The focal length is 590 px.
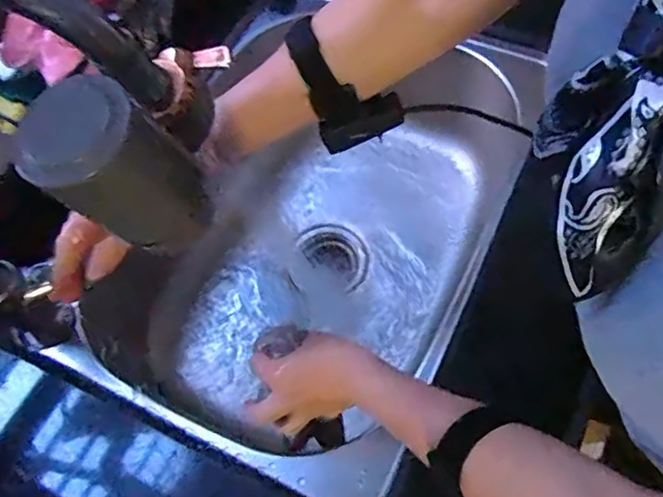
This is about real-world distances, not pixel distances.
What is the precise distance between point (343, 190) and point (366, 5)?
47.0 centimetres

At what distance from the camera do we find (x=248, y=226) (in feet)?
2.755

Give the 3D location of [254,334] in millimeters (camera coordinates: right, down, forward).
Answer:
(-98, 111, 771)

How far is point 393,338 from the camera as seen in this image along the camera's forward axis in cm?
74.1

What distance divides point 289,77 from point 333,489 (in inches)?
13.45

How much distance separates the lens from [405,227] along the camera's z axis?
0.814 metres

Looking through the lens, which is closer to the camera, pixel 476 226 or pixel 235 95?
pixel 235 95

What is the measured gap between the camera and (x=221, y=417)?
28.26 inches

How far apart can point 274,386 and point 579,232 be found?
35.3cm

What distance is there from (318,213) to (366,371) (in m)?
0.438

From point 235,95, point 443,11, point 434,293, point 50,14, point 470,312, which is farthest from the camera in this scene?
point 434,293

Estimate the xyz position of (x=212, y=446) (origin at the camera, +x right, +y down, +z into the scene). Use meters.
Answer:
(-0.106, 0.177, 0.541)

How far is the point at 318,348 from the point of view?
0.472m

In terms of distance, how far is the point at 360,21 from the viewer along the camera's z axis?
39.4 centimetres

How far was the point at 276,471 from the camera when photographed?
528 mm

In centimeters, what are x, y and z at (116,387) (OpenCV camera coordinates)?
(-20.1, 13.1, 57.1)

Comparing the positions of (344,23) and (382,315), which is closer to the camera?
(344,23)

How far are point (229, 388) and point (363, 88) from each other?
0.450 meters

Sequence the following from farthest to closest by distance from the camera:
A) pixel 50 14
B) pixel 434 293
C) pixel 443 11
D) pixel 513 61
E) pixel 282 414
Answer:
1. pixel 434 293
2. pixel 513 61
3. pixel 282 414
4. pixel 443 11
5. pixel 50 14

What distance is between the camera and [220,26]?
2.523 feet

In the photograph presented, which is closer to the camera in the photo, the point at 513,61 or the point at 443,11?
the point at 443,11

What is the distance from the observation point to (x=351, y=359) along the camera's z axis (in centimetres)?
44.3

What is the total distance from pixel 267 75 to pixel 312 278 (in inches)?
16.32
